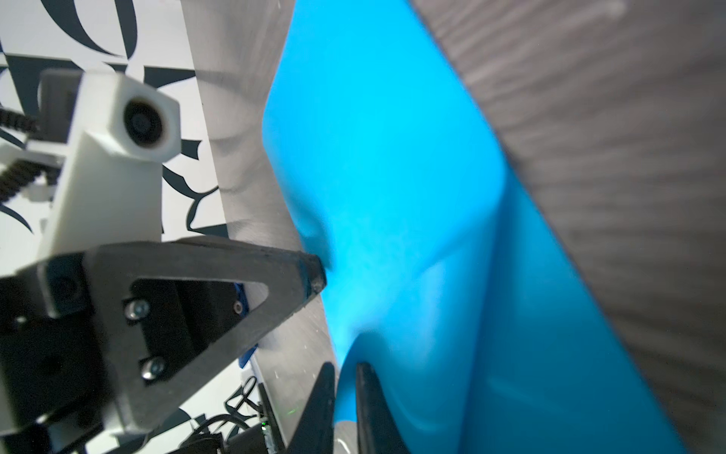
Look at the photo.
Prompt: Given pixel <308, 271> and pixel <407, 377>, return the one closer to the camera.
A. pixel <407, 377>
B. pixel <308, 271>
Response: A

Prompt: What is the distance between the camera and pixel <396, 167>?
A. 6.0 centimetres
B. 10.2 centimetres
Response: A

Prompt: What's the z-distance of pixel <89, 32> from the camera?
A. 22.8 centimetres
B. 47.9 centimetres
Response: B

